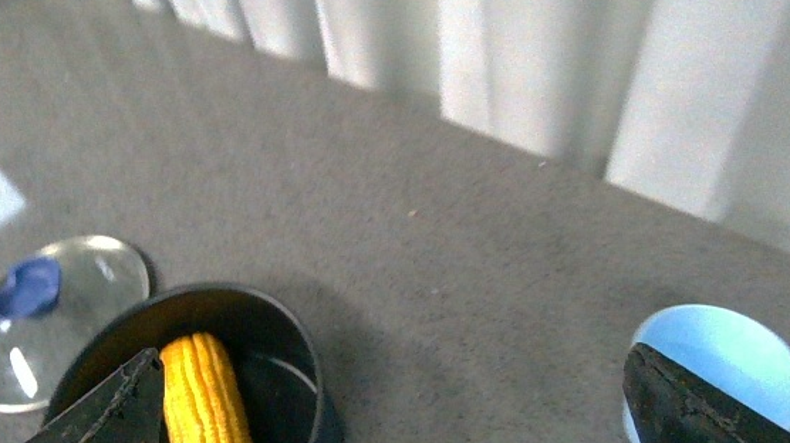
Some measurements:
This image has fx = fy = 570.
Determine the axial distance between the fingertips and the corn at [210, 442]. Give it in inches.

roughly 6.1 in

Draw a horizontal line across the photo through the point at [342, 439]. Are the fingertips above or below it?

above

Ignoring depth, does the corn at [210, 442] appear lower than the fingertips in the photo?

yes

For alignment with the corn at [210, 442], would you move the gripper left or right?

left

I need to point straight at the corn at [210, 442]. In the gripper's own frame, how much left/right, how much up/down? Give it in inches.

left: 3.5 in and down: 8.1 in

